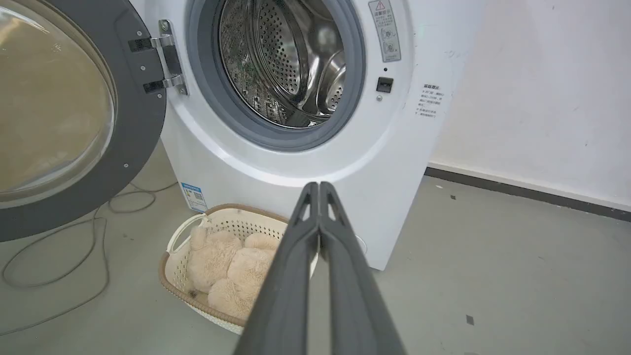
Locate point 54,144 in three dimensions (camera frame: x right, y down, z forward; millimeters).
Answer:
(-398, -50, 355)

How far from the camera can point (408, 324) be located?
543mm

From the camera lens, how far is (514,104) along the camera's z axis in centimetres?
73.1

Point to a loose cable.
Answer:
(59,247)

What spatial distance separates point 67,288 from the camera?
0.572 metres

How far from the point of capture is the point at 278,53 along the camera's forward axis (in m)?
0.761

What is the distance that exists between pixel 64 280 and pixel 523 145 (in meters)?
1.403

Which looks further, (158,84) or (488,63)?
(488,63)

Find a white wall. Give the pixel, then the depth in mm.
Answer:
(543, 98), 696 mm

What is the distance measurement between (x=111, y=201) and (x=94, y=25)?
67.9 centimetres

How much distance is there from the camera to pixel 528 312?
1.848ft

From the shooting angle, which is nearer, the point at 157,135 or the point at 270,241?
the point at 157,135

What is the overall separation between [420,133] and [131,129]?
508 mm

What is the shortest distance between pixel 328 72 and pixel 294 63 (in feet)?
0.380

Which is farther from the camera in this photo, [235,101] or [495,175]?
[495,175]

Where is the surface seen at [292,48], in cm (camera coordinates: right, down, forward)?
(-6.5, -39.5, 74.2)

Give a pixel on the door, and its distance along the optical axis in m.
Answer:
(74,118), 0.361 m

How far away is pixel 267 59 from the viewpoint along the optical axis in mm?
783

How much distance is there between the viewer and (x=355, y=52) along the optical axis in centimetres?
35.5

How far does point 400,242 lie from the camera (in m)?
0.722
